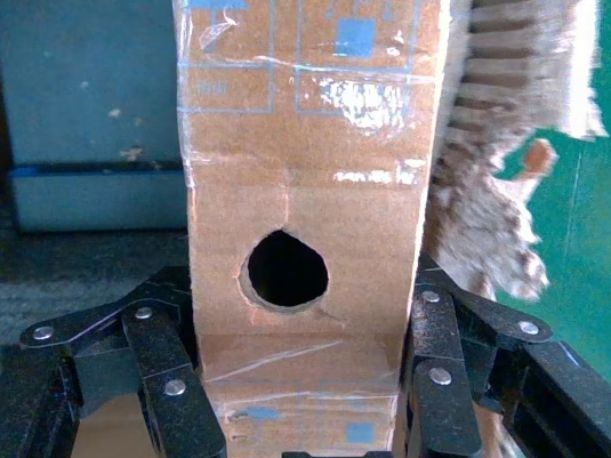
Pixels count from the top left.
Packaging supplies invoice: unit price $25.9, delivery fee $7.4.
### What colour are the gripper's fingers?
Black, with silver screws

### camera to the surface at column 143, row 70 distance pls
about 0.323 m

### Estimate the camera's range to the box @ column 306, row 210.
about 0.105 m

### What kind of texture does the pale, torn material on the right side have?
It has a ridged, ribbed texture with ragged, frayed-looking edges.

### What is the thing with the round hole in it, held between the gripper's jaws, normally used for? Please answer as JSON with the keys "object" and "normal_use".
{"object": "cardboard box", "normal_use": "packing, storing or shipping items"}

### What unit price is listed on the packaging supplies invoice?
The listed unit price is $25.9.

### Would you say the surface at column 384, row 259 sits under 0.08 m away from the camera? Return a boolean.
false

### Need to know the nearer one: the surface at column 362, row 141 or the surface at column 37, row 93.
the surface at column 362, row 141

